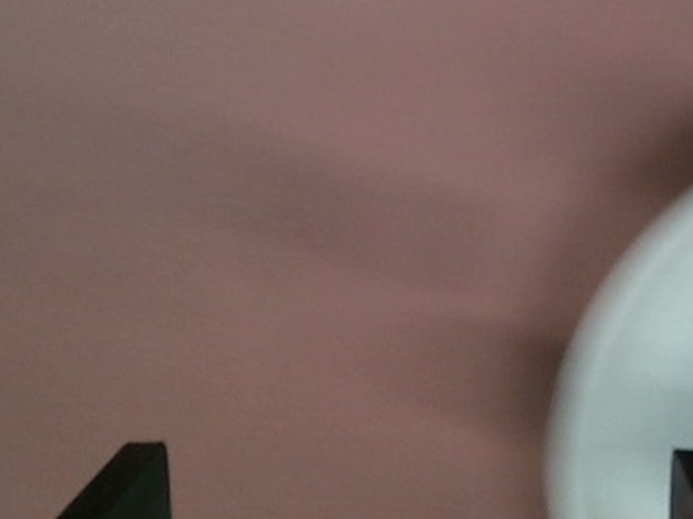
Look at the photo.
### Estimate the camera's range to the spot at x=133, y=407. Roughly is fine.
32 centimetres

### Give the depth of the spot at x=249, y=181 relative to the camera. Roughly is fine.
28 centimetres

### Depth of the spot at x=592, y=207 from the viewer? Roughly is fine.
24 centimetres

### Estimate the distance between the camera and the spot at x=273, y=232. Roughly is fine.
28 centimetres

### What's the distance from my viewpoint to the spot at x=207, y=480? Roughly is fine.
32 centimetres

